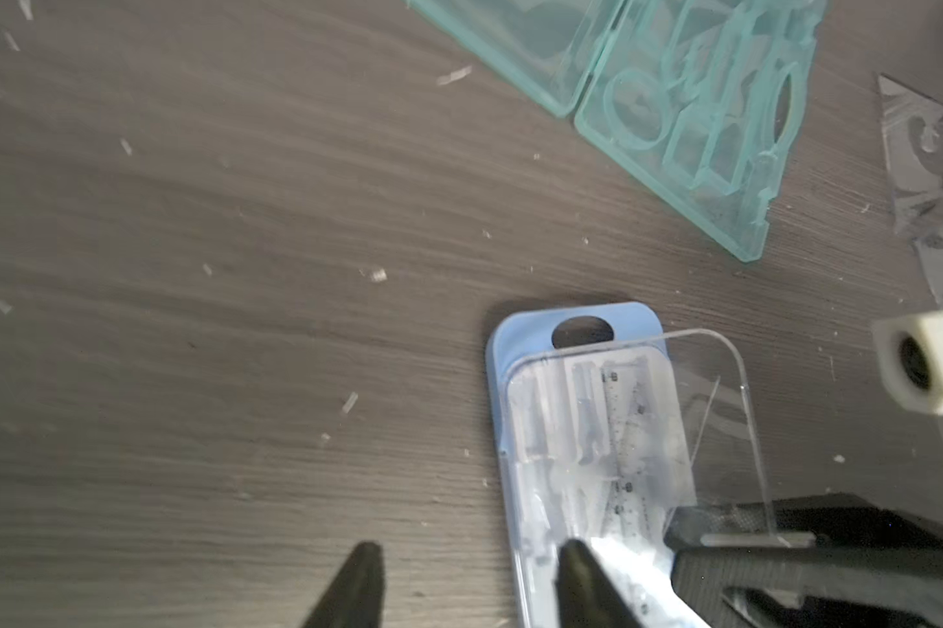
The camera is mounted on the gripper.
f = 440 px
Q: Should the hand be moved left or right to match up with the pale blue tray seen at [660, 37]?
A: right
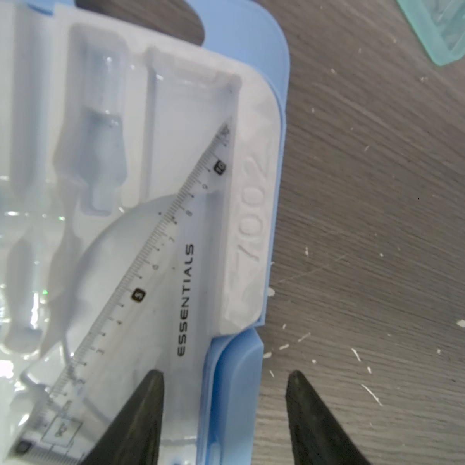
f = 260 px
Q: Should the hand be moved left or right to match up with the ruler seen at [62, 430]?
A: left
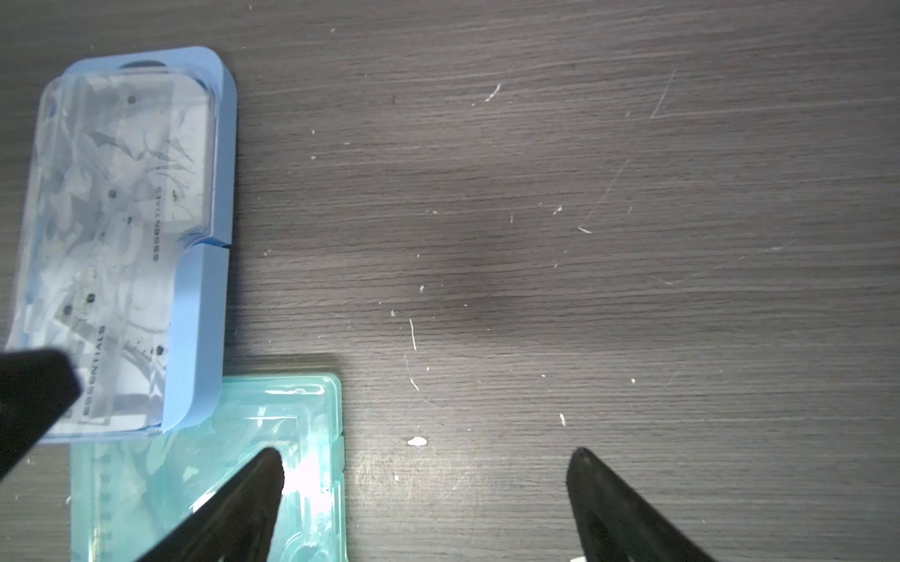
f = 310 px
Q: Should the hand be moved left or right to match up with the teal case seen at [142, 483]?
A: left
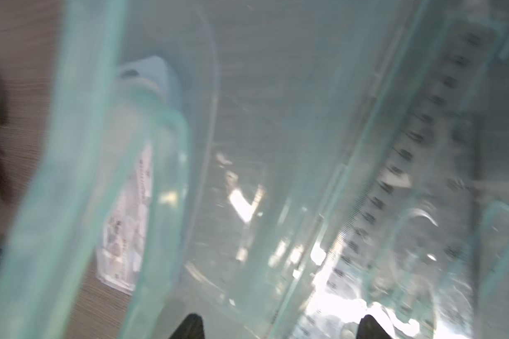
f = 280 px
Q: Should the hand be moved left or right to match up with the lid seen at [507, 234]?
A: right
